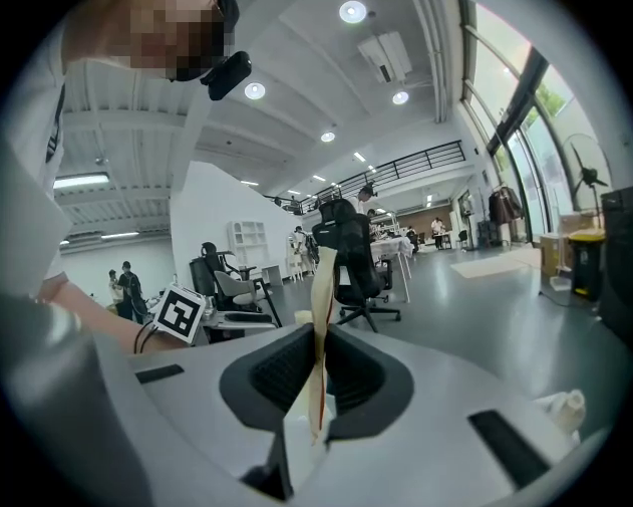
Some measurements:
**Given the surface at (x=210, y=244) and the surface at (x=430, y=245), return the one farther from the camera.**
The surface at (x=430, y=245)

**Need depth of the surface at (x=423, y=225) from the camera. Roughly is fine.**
570 cm

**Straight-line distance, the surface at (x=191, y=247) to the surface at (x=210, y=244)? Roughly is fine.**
130 cm

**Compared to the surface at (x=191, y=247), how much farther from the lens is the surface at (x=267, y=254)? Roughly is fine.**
181 cm

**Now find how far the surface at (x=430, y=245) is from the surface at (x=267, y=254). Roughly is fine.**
627 cm

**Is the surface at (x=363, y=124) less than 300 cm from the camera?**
Nope

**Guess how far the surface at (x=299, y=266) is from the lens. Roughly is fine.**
475 cm

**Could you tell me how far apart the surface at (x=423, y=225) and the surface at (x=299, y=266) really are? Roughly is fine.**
553 cm

